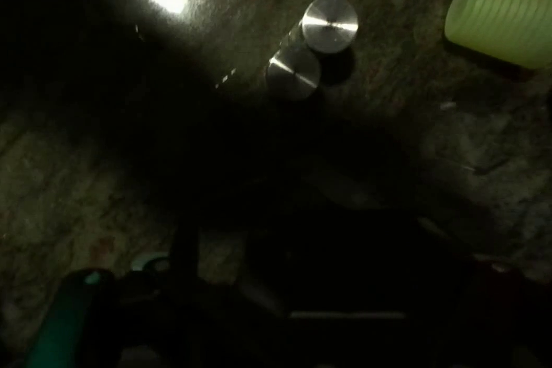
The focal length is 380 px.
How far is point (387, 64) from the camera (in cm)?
39.1
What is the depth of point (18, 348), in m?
0.492
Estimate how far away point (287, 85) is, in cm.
39.6
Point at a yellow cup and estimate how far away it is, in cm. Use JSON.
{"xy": [508, 29], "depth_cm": 32.5}
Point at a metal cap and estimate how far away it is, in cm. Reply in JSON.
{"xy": [331, 17], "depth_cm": 29.7}
